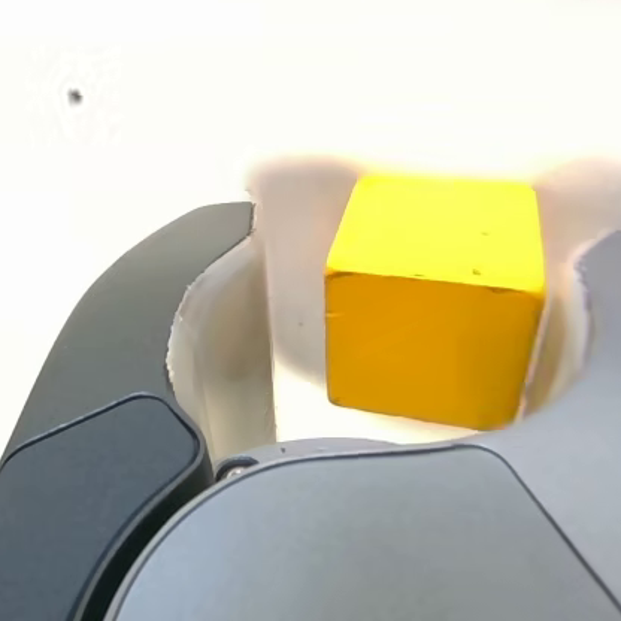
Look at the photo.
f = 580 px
**Whats the length of the yellow cube at <436, 258>**
About 5.4 cm.

**Looking at the yellow cube at <436, 258>, how wide is it?**
Around 3.9 cm, I'd say.

